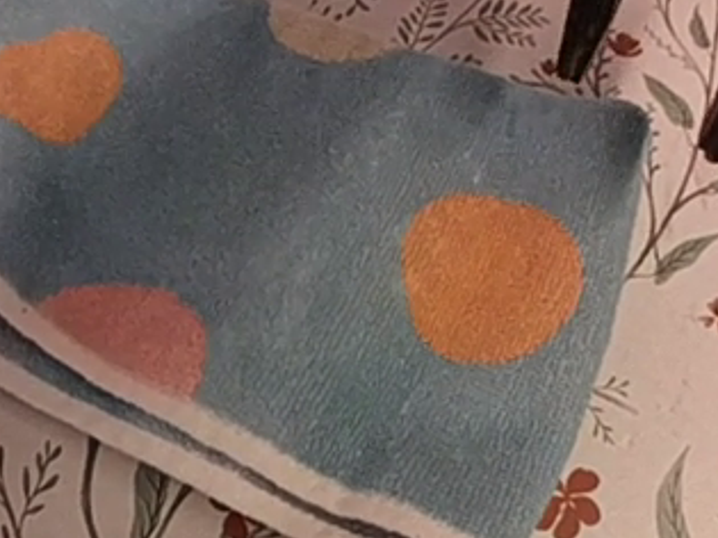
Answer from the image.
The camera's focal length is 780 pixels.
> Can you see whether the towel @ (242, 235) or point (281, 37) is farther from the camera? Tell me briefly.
Point (281, 37) is deeper.
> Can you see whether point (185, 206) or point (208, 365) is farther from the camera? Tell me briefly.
Point (185, 206) is deeper.
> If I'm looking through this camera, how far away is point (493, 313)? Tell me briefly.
177 mm or so.
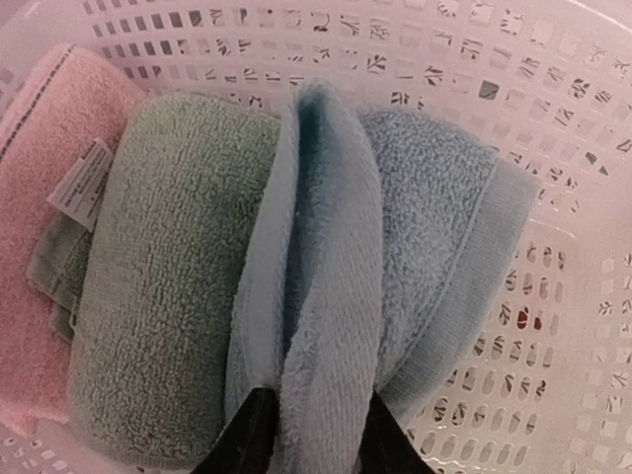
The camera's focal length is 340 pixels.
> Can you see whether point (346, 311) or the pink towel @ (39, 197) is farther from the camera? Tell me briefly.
The pink towel @ (39, 197) is deeper.
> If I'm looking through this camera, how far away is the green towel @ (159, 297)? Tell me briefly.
94 mm or so.
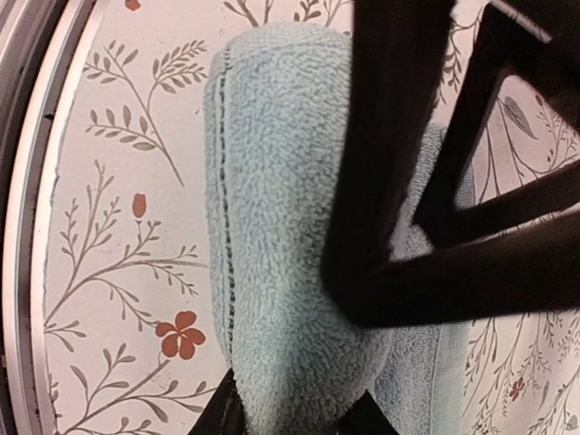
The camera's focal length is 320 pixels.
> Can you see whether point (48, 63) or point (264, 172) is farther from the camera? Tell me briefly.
Point (48, 63) is deeper.
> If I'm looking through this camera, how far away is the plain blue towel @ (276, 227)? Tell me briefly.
61 mm or so.
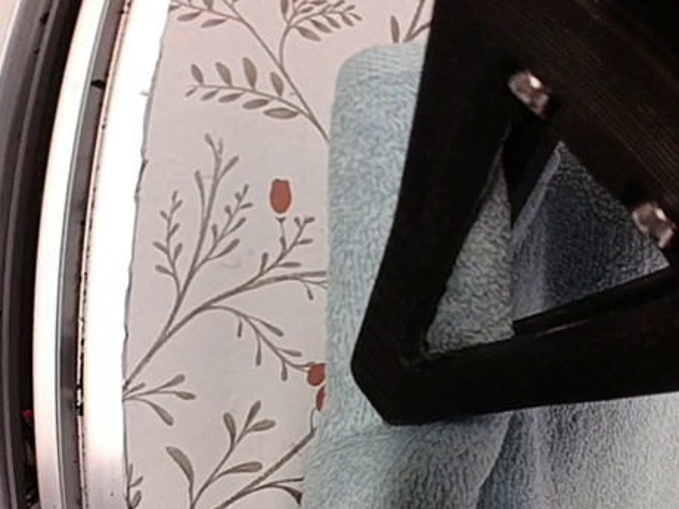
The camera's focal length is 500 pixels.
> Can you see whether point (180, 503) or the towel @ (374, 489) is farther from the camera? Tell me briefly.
Point (180, 503) is deeper.
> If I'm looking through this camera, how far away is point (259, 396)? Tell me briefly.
122 mm or so.
